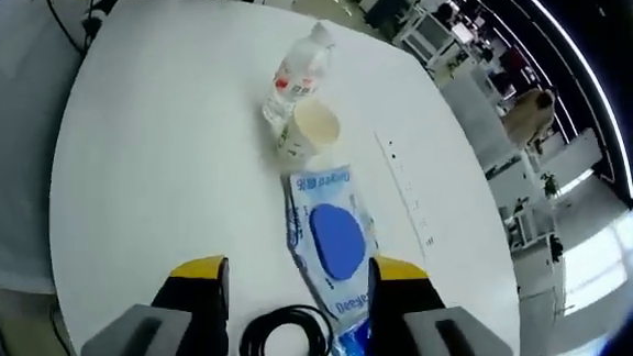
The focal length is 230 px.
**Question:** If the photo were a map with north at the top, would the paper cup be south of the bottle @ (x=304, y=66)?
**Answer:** yes

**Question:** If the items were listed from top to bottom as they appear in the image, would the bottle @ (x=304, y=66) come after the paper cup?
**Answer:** no

